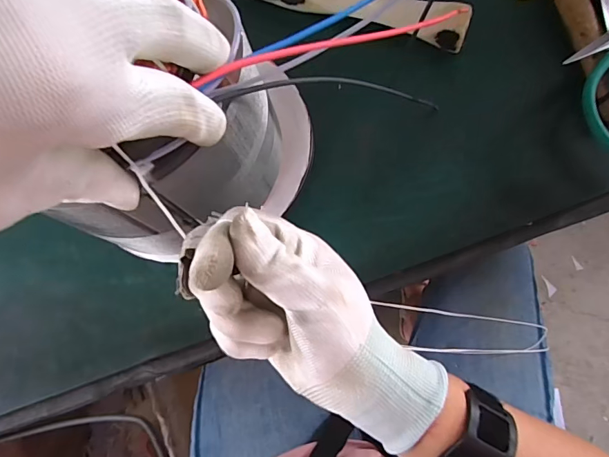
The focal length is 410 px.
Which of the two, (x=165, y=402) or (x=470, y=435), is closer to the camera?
(x=470, y=435)

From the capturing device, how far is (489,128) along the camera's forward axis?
1.145 ft

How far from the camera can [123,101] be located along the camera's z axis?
0.130 meters

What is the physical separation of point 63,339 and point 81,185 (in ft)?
0.765

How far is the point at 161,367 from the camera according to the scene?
1.099 ft

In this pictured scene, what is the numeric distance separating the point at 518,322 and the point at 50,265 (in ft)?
1.608

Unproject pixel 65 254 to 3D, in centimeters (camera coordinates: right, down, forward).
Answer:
(-20.2, 2.3, 37.1)

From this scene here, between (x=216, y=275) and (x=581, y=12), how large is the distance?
38.4 centimetres

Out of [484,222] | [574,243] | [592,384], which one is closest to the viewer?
[484,222]

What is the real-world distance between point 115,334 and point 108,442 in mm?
762

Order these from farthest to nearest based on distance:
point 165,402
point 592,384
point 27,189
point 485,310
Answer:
point 592,384, point 165,402, point 485,310, point 27,189

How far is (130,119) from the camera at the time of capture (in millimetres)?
133

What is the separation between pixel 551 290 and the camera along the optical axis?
3.506ft

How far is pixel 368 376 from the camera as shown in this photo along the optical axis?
20.7 centimetres

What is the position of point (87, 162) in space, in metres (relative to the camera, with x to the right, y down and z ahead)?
(-0.081, -0.025, 0.165)

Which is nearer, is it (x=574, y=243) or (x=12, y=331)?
(x=12, y=331)

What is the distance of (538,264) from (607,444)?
0.472 metres

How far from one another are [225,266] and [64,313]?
23.0 cm

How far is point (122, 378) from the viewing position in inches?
13.26

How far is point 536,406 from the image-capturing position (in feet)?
1.429

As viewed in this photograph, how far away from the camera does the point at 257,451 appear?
45.2cm

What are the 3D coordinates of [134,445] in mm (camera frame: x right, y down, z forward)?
(-358, 467, 904)

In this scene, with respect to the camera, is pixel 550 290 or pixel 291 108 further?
pixel 550 290
